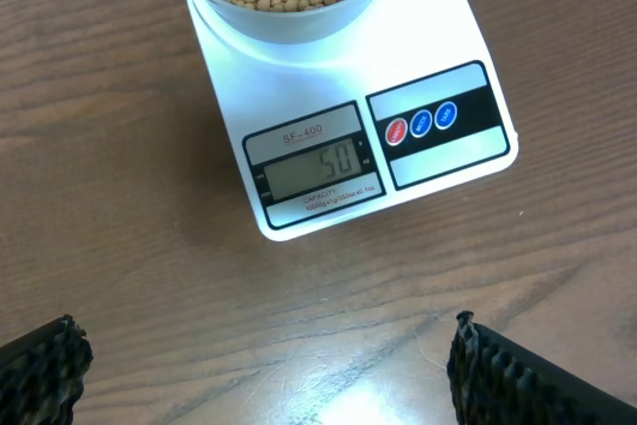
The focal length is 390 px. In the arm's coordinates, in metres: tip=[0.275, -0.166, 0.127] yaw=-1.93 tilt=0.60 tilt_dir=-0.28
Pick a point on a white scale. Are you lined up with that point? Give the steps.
White scale: pixel (367, 114)
Going straight down, the gripper lands at: (280, 300)
Error right in the picture ≈ 0.048 m
Error up in the picture ≈ 0.103 m
Picture right, in the arm's axes = (cos(yaw), sin(yaw)) = (cos(-1.93), sin(-1.93)) = (-0.352, -0.936)
Picture up, in the arm's axes = (-sin(yaw), cos(yaw)) = (0.936, -0.352)
Move = error right × picture right + error up × picture up = 0.048 × (-0.352, -0.936) + 0.103 × (0.936, -0.352) = (0.080, -0.081) m
New position = tip + move = (0.275, -0.166) + (0.080, -0.081) = (0.355, -0.247) m
Length of the move = √(0.080² + (-0.081)²) = 0.114 m
Lined up (within 0.02 m)? 0.114 ≥ 0.02, so no
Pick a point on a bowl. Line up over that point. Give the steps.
Bowl: pixel (282, 28)
Going straight down, the gripper lands at: (280, 300)
Error right in the picture ≈ 0.000 m
Error up in the picture ≈ 0.130 m
Picture right, in the arm's axes = (cos(yaw), sin(yaw)) = (cos(-1.93), sin(-1.93)) = (-0.352, -0.936)
Picture up, in the arm's axes = (-sin(yaw), cos(yaw)) = (0.936, -0.352)
Move = error right × picture right + error up × picture up = 0.000 × (-0.352, -0.936) + 0.130 × (0.936, -0.352) = (0.122, -0.046) m
New position = tip + move = (0.275, -0.166) + (0.122, -0.046) = (0.397, -0.212) m
Length of the move = √(0.122² + (-0.046)²) = 0.130 m
Lined up to begin with (within 0.02 m)? 0.130 ≥ 0.02, so no
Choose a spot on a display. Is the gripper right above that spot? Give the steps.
Display: pixel (322, 166)
Going straight down, the gripper lands at: (280, 300)
Error right in the picture ≈ 0.022 m
Error up in the picture ≈ 0.075 m
Picture right, in the arm's axes = (cos(yaw), sin(yaw)) = (cos(-1.93), sin(-1.93)) = (-0.352, -0.936)
Picture up, in the arm's axes = (-sin(yaw), cos(yaw)) = (0.936, -0.352)
Move = error right × picture right + error up × picture up = 0.022 × (-0.352, -0.936) + 0.075 × (0.936, -0.352) = (0.062, -0.047) m
New position = tip + move = (0.275, -0.166) + (0.062, -0.047) = (0.337, -0.213) m
Length of the move = √(0.062² + (-0.047)²) = 0.078 m
Lined up (within 0.02 m)? 0.078 ≥ 0.02, so no
